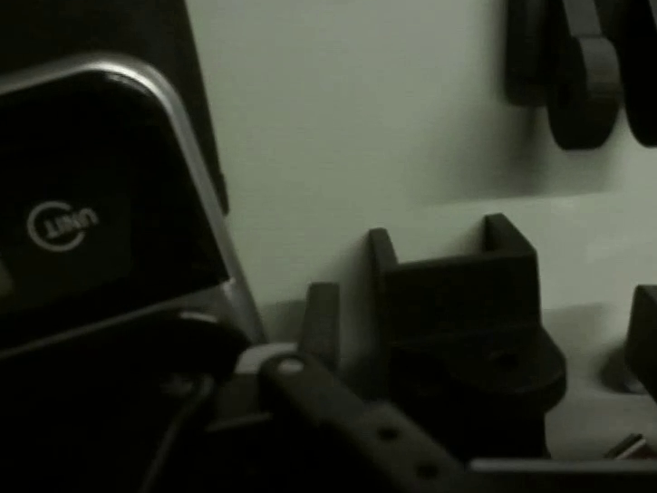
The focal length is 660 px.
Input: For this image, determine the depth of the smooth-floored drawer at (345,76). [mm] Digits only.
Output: 157
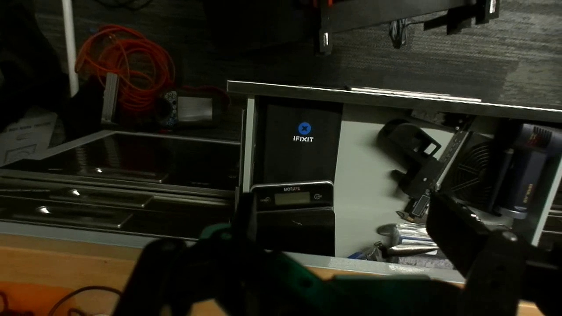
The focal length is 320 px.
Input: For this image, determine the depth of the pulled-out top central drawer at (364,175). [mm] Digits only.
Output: 590
